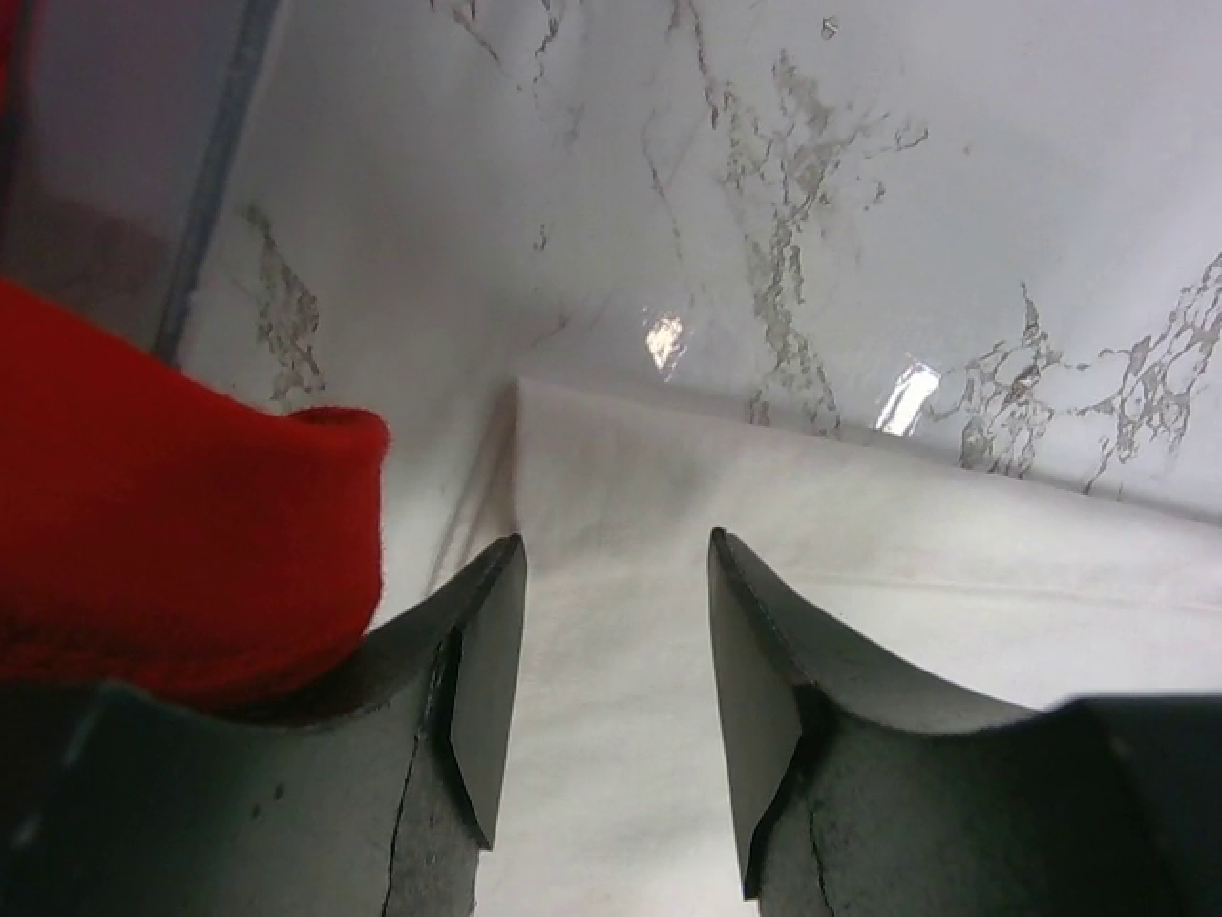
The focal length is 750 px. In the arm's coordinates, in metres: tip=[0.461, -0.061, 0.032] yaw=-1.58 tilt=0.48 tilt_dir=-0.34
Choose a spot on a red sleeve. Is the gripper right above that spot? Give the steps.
Red sleeve: pixel (172, 516)
Spot straight below the gripper: (599, 509)
Gap right in the picture ≈ -0.051 m
Gap up in the picture ≈ 0.045 m
Picture right, in the arm's axes = (cos(yaw), sin(yaw)) = (cos(-1.58), sin(-1.58)) = (-0.009, -1.000)
Picture up, in the arm's axes = (-sin(yaw), cos(yaw)) = (1.000, -0.009)
Move = gap right · picture right + gap up · picture up = -0.051 · (-0.009, -1.000) + 0.045 · (1.000, -0.009) = (0.045, 0.051) m
Goal = tip + move = (0.461, -0.061) + (0.045, 0.051) = (0.506, -0.010) m
Distance to move = √(0.045² + 0.051²) = 0.068 m
Lined up (within 0.02 m)? 0.068 ≥ 0.02, so no
